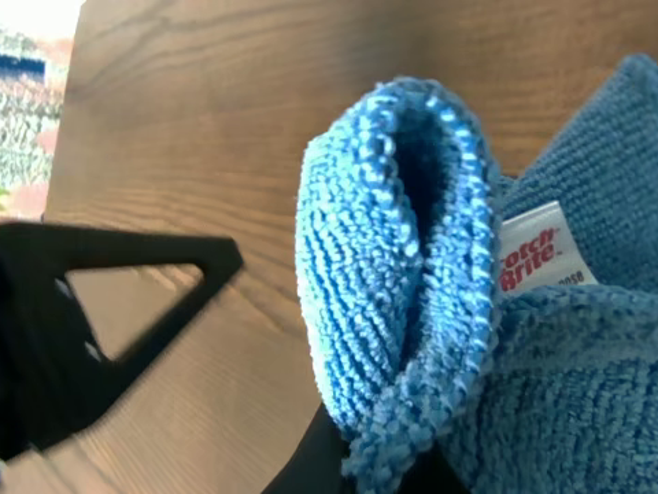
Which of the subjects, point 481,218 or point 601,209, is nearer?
point 481,218

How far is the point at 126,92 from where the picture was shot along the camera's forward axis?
49.9cm

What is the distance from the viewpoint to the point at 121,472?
1.317ft

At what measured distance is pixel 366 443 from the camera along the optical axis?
0.066 m

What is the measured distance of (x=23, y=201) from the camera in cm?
87.7

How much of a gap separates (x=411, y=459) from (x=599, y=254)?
101 mm

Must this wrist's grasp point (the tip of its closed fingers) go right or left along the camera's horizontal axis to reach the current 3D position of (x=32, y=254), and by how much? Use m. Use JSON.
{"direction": "left", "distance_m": 0.095}

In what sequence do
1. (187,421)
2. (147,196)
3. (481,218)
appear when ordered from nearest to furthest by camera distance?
1. (481,218)
2. (187,421)
3. (147,196)

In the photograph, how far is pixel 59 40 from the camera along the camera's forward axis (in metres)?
0.873

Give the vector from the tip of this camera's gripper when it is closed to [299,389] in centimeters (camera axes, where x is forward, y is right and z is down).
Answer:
(15.3, -2.4, 4.4)

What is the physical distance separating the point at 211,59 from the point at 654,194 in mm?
336

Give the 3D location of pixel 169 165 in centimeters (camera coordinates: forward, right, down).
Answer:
(40.1, -13.8, -7.1)

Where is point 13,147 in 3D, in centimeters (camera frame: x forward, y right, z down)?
(86.0, -57.5, -18.2)

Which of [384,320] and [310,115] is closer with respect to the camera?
[384,320]

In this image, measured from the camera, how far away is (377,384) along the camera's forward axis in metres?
0.073

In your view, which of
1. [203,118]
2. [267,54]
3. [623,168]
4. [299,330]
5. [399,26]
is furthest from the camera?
[203,118]

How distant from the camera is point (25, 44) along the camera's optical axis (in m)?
0.846

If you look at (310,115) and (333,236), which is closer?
(333,236)

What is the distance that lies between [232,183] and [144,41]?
0.264 meters

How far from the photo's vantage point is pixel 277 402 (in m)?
0.260

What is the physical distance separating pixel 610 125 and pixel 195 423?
0.309m

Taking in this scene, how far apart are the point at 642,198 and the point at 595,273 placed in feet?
0.089

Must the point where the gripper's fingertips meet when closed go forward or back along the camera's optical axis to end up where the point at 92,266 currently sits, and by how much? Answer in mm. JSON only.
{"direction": "forward", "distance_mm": 60}

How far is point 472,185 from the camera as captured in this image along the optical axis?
0.244 ft

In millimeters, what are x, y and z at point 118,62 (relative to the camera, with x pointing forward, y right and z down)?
(530, -240, -212)

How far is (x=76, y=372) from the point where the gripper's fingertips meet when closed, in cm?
9.1
